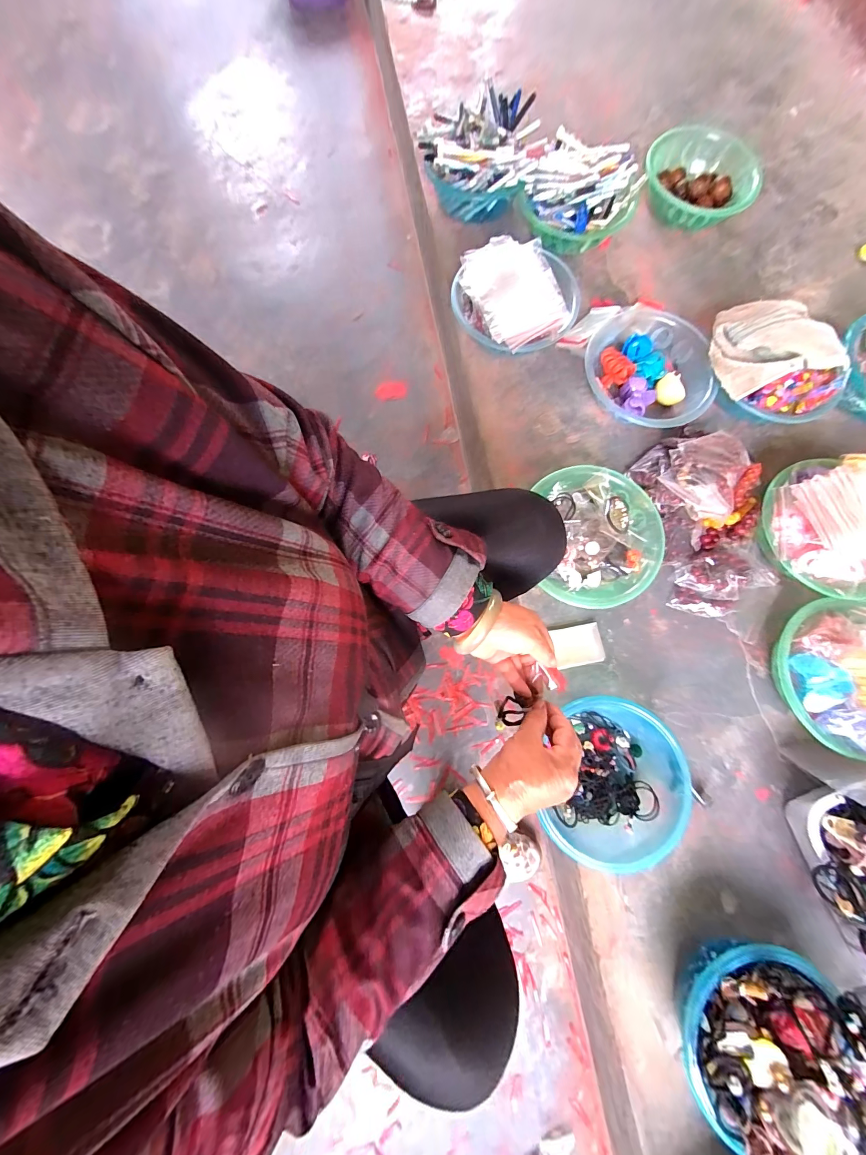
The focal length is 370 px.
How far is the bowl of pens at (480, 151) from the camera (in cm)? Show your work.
Opposite edges: (489, 80), (489, 220)
Real size ≈ 29.8 cm
Apparent size = 220 - 80 = 140 px
Depth = focal length · real size / apparent size = 370 · 29.8 / 140 = 78.8 cm
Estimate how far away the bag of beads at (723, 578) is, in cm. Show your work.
Opposite edges: (668, 606), (762, 562)
Real size ≈ 17.9 cm
Apparent size = √((762 - 668)² + (606 - 562)²) = 104 px
Depth = focal length · real size / apparent size = 370 · 17.9 / 104 = 63.7 cm
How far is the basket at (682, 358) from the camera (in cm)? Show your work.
Opposite edges: (584, 368), (712, 369)
Real size ≈ 24.4 cm
Apparent size = √((712 - 584)² + (369 - 368)²) = 128 px
Depth = focal length · real size / apparent size = 370 · 24.4 / 128 = 70.5 cm
